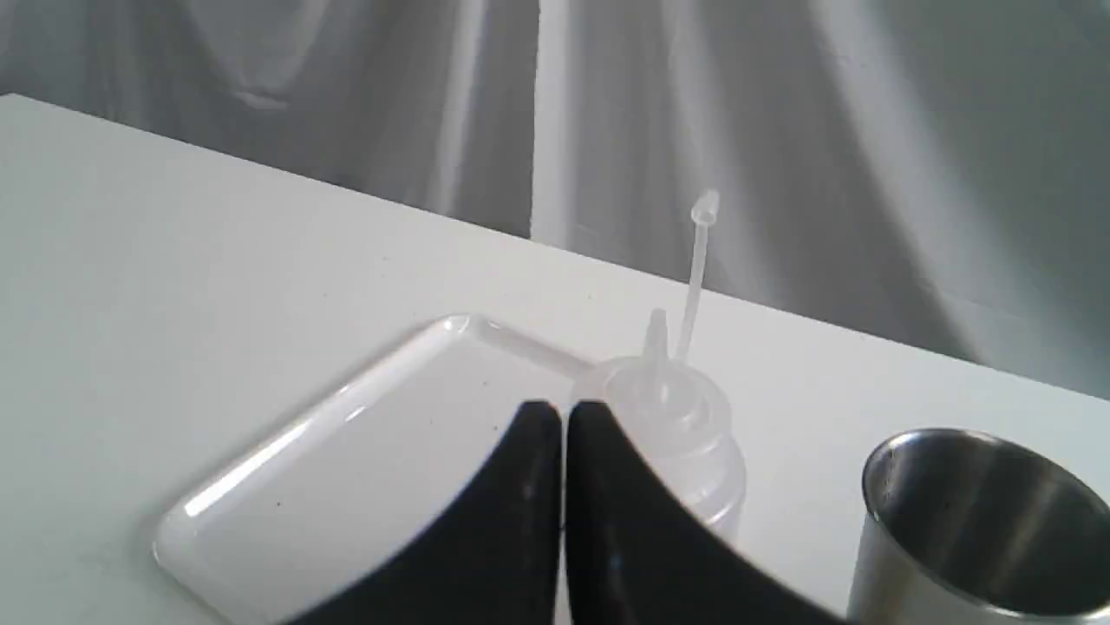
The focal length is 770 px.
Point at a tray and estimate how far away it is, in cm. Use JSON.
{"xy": [295, 522], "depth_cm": 41.1}
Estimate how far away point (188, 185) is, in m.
0.73
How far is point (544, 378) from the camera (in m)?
0.54
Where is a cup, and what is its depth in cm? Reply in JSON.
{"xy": [984, 543], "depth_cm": 32.0}
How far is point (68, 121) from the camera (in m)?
0.83
